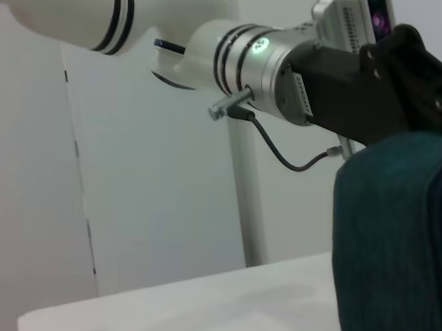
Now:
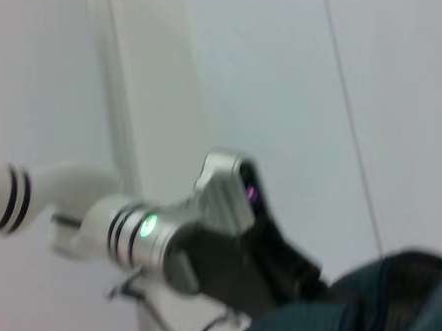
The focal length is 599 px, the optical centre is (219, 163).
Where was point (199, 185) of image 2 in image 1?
[318, 9]
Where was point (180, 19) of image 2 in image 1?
out of view
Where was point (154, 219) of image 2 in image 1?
[265, 40]
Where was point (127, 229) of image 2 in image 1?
[235, 51]
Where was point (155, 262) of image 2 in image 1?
[266, 86]
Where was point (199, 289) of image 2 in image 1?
[311, 120]
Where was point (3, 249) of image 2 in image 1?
[106, 93]
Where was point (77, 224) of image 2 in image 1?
[181, 50]
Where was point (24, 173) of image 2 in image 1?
out of view
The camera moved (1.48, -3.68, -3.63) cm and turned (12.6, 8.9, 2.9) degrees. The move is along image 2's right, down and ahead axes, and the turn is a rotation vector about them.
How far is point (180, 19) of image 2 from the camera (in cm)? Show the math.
Same point in image 1: out of view, so can't triangulate
Depth ~ 111.4 cm
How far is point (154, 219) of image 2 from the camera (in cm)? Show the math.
Same point in image 1: (265, 40)
Lens distortion: small
Corrected for the turn = (265, 40) rotated by (-12.6, -8.9, -2.9) degrees = (169, 174)
Parallax in y = 174 - 219 = -45 px
Pixels from centre = 174 - 163 = 11 px
Depth = (focal length * move down - pixels from centre * move ahead) / parallax = (599 * (-3.68) - 11 * (-3.63)) / (-45) = (-2204.32 - (-39.93)) / (-45) = -2164.39 / (-45) = 48.1 cm
